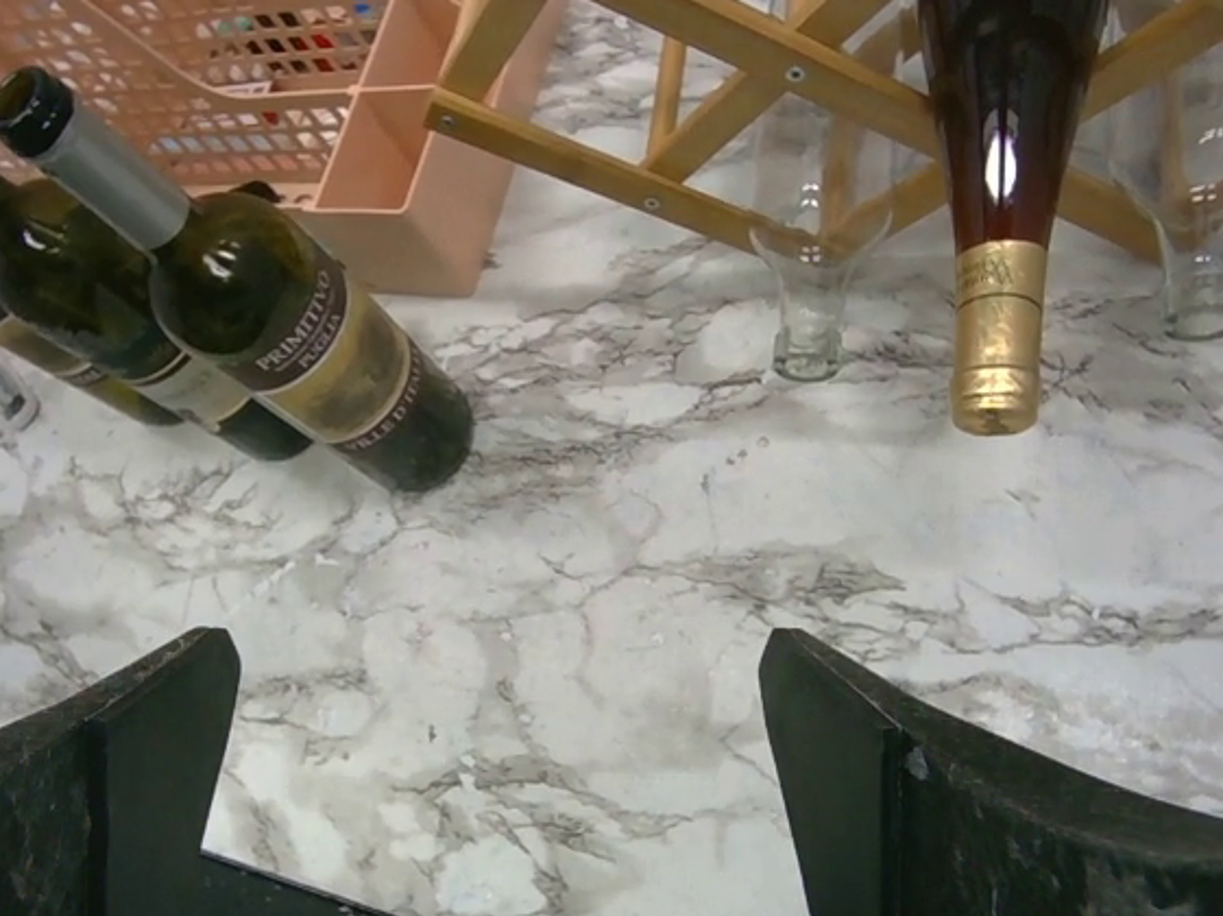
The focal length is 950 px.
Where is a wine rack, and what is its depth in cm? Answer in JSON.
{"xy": [860, 97], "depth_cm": 36.9}
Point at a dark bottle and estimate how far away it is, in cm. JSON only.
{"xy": [64, 273], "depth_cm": 43.0}
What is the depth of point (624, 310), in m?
0.541
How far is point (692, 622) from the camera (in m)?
0.471
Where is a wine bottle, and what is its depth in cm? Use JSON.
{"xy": [256, 299], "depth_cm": 38.5}
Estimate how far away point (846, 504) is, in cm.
46.1
